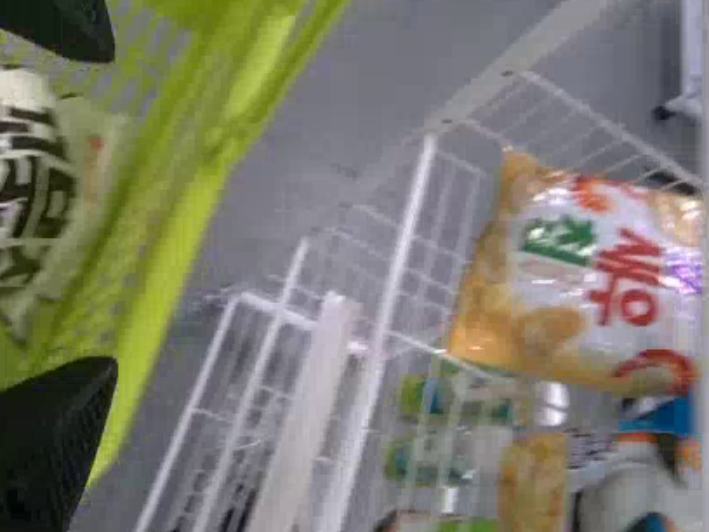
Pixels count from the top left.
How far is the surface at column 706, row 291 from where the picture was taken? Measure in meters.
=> 0.23 m.
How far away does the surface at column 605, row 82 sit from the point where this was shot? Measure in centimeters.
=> 173 cm.
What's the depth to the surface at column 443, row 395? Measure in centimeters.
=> 71 cm.
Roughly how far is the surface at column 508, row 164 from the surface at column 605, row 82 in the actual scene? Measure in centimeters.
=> 135 cm.
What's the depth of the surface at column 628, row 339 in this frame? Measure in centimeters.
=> 46 cm.
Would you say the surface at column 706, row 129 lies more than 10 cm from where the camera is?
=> Yes.
